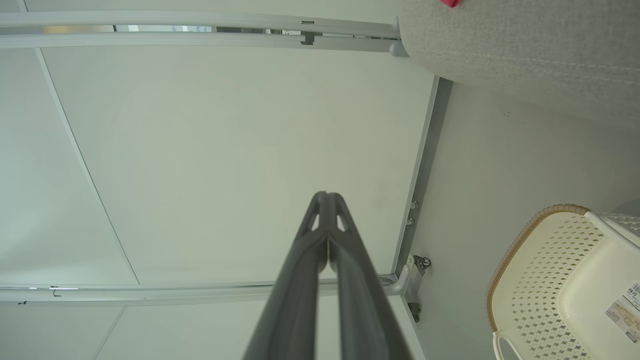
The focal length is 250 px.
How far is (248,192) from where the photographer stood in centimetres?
91.3

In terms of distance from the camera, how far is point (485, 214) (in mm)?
670

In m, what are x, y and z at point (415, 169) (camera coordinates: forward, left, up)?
(0.920, -0.363, 0.038)

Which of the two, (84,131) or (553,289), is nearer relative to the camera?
(553,289)

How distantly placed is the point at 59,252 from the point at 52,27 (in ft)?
2.840

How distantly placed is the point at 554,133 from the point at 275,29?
0.714 m

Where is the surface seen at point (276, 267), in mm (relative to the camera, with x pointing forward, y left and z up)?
(1073, 186, -381)

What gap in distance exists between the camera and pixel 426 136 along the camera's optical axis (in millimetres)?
909

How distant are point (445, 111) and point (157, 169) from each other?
3.327ft

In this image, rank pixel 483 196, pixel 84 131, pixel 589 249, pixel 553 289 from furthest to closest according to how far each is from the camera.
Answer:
1. pixel 84 131
2. pixel 483 196
3. pixel 553 289
4. pixel 589 249

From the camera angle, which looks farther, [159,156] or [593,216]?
[159,156]

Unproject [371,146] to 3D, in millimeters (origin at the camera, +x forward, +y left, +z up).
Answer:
(868, -187, 117)

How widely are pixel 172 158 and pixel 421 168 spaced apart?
0.918m

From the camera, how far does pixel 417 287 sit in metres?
1.046

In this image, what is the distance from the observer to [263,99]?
0.772 metres

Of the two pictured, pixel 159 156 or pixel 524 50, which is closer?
pixel 524 50

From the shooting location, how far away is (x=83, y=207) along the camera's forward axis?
88.8 centimetres

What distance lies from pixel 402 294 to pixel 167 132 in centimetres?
108.0

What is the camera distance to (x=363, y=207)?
3.224 ft

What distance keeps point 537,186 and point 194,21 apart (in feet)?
3.089

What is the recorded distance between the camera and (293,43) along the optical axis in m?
0.706

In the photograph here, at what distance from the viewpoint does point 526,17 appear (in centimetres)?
17.4

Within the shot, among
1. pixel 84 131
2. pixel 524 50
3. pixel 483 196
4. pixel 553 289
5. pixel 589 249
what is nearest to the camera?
pixel 524 50
